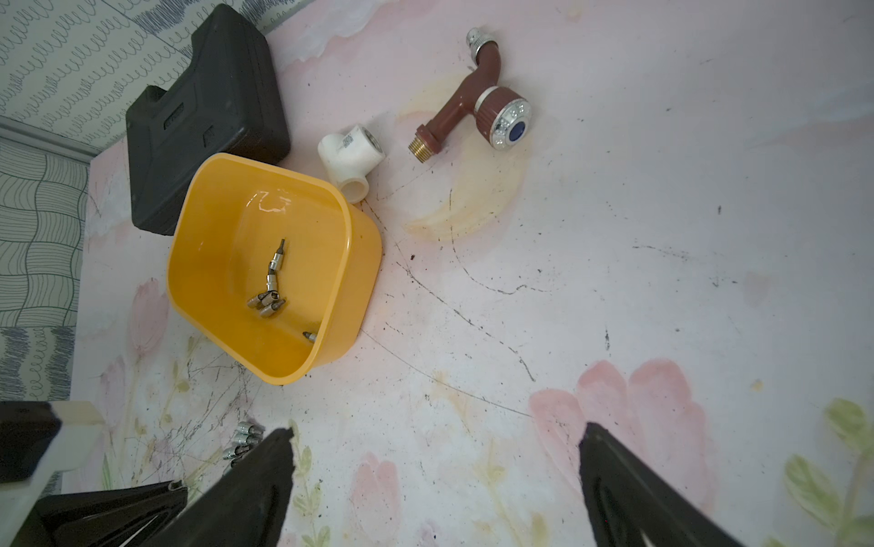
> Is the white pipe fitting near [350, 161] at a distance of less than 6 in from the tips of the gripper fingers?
No
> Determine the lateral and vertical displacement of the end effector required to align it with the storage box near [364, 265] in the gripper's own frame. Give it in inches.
Move the gripper 2.4 in left and 1.1 in down.
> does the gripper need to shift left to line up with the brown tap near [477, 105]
No
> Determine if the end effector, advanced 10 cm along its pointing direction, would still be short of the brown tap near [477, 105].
Yes
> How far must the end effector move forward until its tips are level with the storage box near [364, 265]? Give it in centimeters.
The storage box near [364, 265]: 17.3 cm.
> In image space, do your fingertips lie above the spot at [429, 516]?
Yes.
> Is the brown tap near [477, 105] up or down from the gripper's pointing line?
For pointing at the brown tap near [477, 105], the required vertical shift in the gripper's frame is up.
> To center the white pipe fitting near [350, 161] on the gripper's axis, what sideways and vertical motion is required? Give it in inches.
You'd move 3.1 in left and 1.7 in up.
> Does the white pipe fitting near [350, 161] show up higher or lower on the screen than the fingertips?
In the photo, the white pipe fitting near [350, 161] appears higher than the fingertips.
